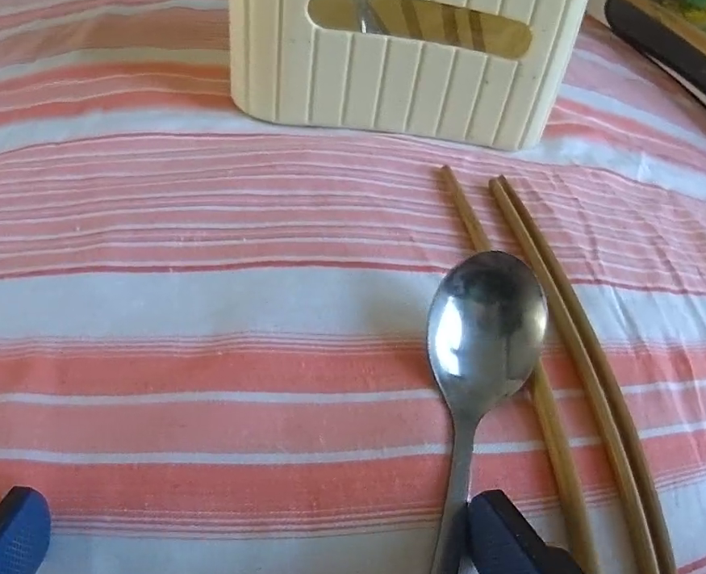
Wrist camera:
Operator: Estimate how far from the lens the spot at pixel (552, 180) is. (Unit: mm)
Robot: 225 millimetres
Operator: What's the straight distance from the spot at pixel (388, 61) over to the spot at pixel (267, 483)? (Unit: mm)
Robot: 172 millimetres
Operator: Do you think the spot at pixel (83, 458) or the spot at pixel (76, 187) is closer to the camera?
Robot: the spot at pixel (83, 458)
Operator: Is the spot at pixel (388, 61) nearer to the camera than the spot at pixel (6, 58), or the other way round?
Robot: the spot at pixel (388, 61)
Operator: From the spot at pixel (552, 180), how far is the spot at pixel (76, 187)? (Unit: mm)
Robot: 210 millimetres
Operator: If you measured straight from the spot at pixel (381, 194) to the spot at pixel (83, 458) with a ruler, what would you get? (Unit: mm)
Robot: 138 millimetres
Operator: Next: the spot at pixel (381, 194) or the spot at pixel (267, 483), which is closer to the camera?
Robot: the spot at pixel (267, 483)
